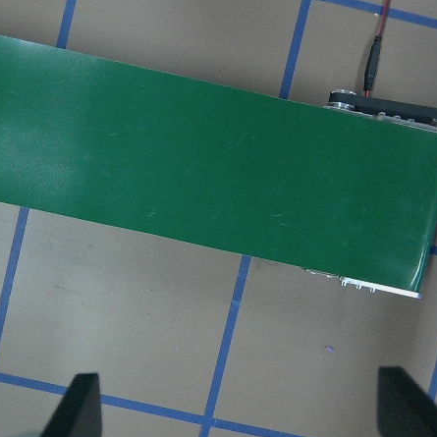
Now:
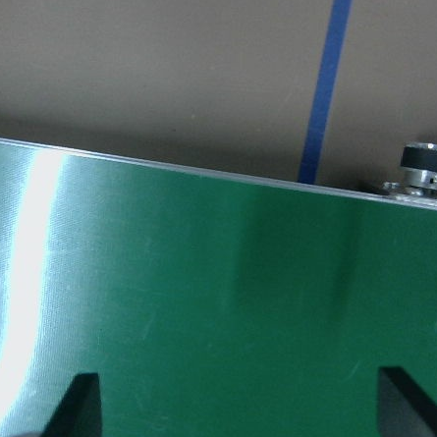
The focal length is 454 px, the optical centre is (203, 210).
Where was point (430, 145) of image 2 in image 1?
[345, 91]
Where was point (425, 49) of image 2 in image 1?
[341, 51]
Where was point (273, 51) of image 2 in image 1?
[265, 44]
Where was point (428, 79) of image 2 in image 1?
[343, 65]
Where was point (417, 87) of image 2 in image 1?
[337, 69]
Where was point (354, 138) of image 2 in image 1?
[305, 93]
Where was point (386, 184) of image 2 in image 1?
[322, 105]
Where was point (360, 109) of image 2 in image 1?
[309, 78]
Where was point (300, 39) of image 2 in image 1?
[279, 39]
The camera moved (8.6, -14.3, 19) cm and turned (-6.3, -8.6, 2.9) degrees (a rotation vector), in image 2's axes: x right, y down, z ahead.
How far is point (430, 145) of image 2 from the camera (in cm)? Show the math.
Same point in image 1: (345, 91)
Lens distortion: small
Without the rotation = (345, 91) rotated by (6.3, 8.6, -2.9) degrees = (423, 17)
Shift in y = 17 - 145 = -128 px
Pixels from centre = 17 - 210 = -193 px
Depth = (focal length * move down - pixels from centre * move ahead) / shift = (454 * (-14.3) - (-193) * 19) / (-128) = (-6492.2 - (-3667)) / (-128) = -2825.2 / (-128) = 22.1 cm
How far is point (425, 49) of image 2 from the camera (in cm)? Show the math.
Same point in image 1: (341, 51)
Lens distortion: small
Without the rotation = (341, 51) rotated by (6.3, 8.6, -2.9) degrees = (418, -29)
Shift in y = -29 - 49 = -78 px
Pixels from centre = -29 - 210 = -239 px
Depth = (focal length * move down - pixels from centre * move ahead) / shift = (454 * (-14.3) - (-239) * 19) / (-78) = (-6492.2 - (-4541)) / (-78) = -1951.2 / (-78) = 25.0 cm
